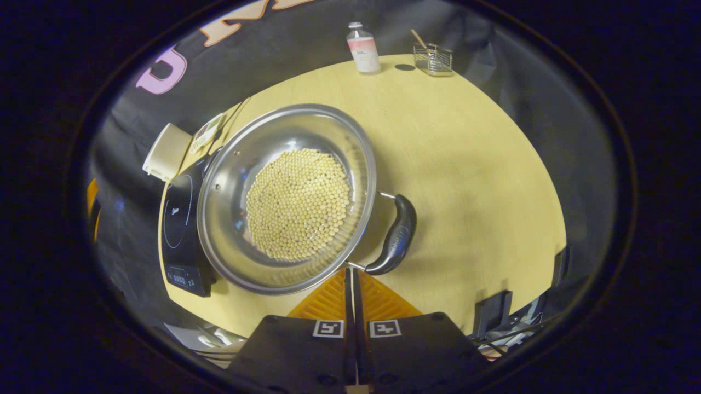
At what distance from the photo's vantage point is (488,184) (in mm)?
192

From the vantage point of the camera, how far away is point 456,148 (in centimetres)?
21.9

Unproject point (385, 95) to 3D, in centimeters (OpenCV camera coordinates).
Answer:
(6.9, -24.0, 28.6)

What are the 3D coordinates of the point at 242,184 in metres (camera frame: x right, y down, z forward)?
(-0.194, -0.036, 0.273)

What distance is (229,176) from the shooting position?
9.94 inches

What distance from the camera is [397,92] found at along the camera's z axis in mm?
283

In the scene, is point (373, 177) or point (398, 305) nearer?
point (398, 305)

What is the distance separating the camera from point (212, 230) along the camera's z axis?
21.3 centimetres

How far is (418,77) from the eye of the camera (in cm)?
28.9

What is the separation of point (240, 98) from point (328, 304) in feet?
2.290

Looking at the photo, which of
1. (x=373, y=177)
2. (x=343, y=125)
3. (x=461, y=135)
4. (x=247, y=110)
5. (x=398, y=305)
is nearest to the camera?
(x=398, y=305)

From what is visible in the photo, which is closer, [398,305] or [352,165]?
[398,305]

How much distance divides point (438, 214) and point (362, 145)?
0.131 meters

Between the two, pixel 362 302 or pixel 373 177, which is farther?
pixel 373 177

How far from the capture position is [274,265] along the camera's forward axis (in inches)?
8.54

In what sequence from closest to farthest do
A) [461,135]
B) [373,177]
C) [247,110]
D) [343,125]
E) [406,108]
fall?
[373,177]
[343,125]
[461,135]
[406,108]
[247,110]

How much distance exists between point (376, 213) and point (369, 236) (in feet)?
0.111

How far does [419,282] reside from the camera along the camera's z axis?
17.9cm

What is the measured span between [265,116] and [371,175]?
0.212m

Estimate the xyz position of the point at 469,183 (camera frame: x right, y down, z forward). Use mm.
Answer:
(163, -29, 200)

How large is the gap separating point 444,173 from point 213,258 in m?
0.356

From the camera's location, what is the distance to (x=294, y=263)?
0.219 meters

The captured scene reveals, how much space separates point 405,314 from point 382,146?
0.237 meters
